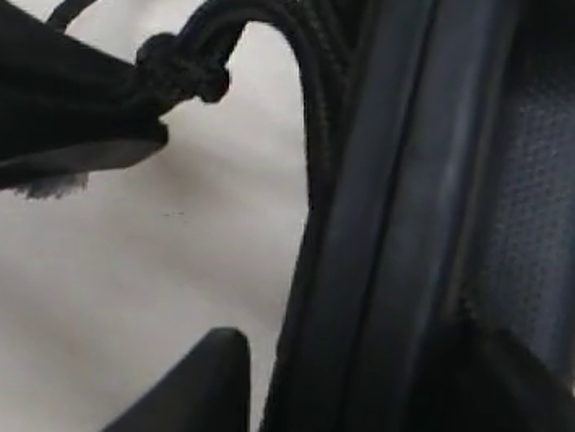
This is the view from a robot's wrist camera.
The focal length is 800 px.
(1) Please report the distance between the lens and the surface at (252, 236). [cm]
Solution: 32.4 cm.
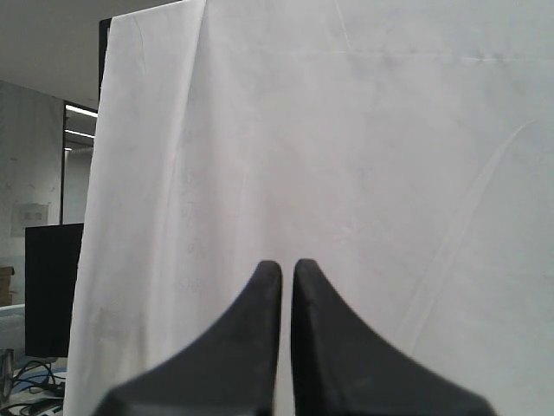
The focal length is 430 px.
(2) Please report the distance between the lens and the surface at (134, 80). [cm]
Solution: 97.2 cm.
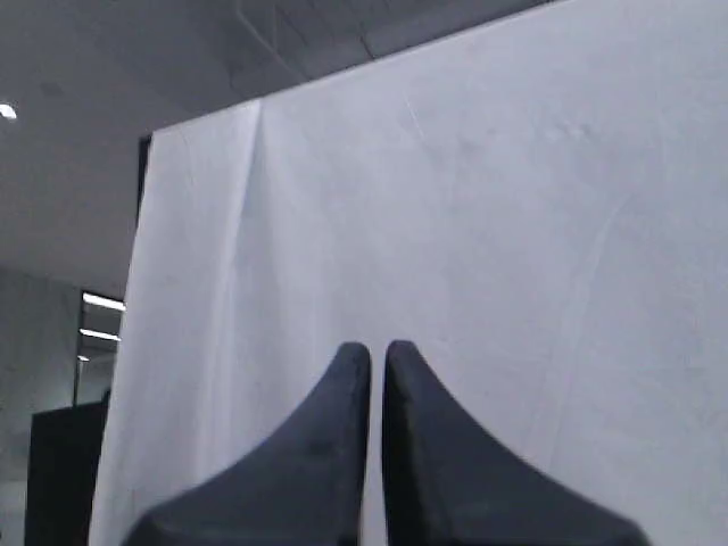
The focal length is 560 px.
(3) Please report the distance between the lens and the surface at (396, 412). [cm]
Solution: 9.4 cm.
